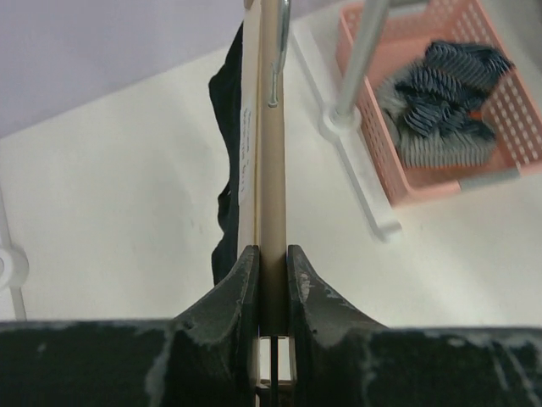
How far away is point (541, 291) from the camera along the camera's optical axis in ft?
1.530

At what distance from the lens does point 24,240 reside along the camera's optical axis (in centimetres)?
47.6

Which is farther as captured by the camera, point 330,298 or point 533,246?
point 533,246

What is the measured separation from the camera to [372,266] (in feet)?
1.552

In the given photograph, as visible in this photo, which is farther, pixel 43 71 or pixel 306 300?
pixel 43 71

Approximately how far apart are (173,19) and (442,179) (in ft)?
1.418

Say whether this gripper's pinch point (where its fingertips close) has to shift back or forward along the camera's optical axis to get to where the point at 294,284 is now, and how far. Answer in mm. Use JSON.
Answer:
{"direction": "back", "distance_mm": 46}

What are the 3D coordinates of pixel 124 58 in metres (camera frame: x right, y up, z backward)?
(-0.203, 0.200, -0.510)

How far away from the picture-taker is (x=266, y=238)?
0.440ft

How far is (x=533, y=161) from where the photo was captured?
1.554 ft

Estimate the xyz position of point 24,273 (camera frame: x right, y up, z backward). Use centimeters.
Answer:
(-30.5, -8.6, -45.5)

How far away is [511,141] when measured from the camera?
1.650 feet

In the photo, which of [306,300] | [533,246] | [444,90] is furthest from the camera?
[533,246]

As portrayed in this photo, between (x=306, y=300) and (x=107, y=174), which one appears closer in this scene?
(x=306, y=300)

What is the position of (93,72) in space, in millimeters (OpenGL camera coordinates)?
(-243, 179, -503)

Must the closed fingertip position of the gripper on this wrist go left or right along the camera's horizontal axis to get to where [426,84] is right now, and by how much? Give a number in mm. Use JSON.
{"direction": "right", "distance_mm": 186}

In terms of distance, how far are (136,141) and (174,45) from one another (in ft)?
0.490

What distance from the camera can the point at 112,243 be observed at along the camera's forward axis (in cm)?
47.7

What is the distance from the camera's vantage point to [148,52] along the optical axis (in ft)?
1.705

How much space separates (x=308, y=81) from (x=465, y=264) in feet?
1.132

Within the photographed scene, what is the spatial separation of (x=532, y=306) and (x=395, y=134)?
28.3 cm

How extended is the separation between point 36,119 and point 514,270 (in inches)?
27.13

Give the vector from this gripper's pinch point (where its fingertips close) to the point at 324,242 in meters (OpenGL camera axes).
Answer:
(0.070, -0.032, -0.333)

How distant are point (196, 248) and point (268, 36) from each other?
1.159ft

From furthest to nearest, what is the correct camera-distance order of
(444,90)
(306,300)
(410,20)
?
1. (410,20)
2. (444,90)
3. (306,300)

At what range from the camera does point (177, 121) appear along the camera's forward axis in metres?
0.536

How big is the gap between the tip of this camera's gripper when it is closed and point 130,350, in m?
0.114
